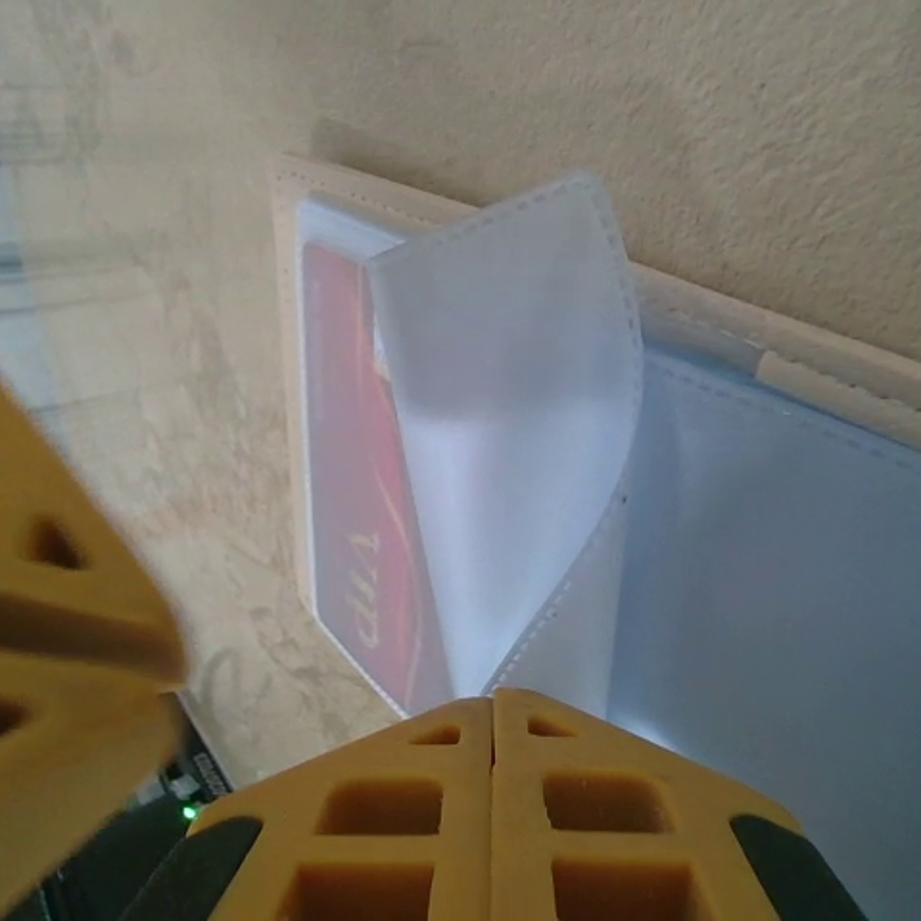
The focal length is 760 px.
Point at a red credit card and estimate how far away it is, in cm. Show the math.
Pixel: (371, 576)
Edges: (303, 249), (394, 698)
Span in pixels = sqrt((394 - 303)^2 + (698 - 249)^2) = 458 px
True span ≈ 8.7 cm
Depth = focal length * true span / span in pixels = 760 * 8.7 / 458 = 14.4 cm
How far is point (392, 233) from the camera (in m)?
0.114
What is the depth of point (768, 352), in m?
0.076
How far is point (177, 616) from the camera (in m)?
0.074
